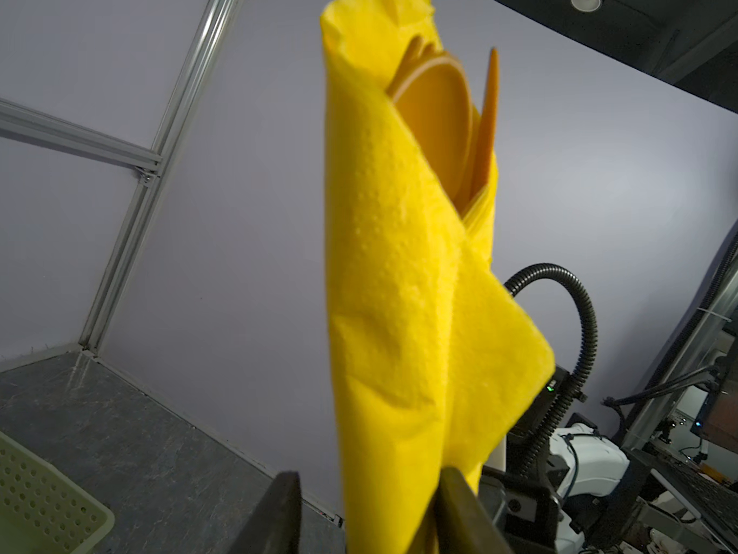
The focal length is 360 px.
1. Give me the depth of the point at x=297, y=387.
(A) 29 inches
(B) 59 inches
A
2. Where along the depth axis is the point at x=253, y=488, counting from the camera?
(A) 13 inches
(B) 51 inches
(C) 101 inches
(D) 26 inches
D
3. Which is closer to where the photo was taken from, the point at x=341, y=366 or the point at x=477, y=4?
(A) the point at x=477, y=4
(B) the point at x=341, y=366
B
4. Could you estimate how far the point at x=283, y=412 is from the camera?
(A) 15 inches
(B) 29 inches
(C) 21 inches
B
